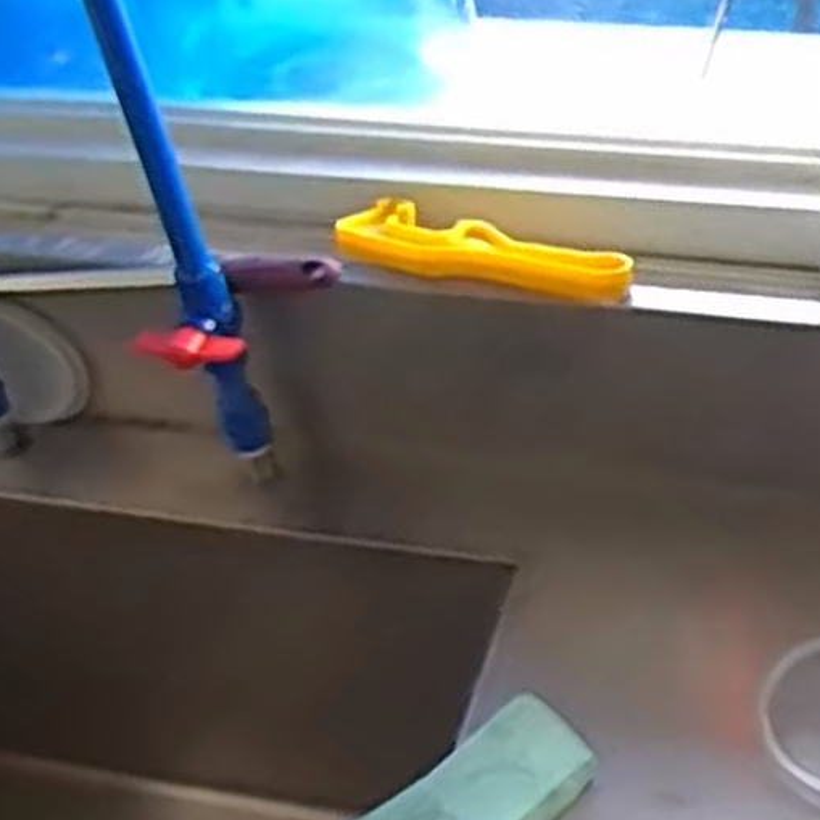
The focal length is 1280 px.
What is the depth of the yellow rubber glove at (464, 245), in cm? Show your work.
Edges: (336, 220), (629, 291)
True size ≈ 19.2 cm
Apparent size = √((629 - 336)² + (291 - 220)²) = 301 px
Depth = focal length × true size / apparent size = 1280 × 19.2 / 301 = 81.6 cm
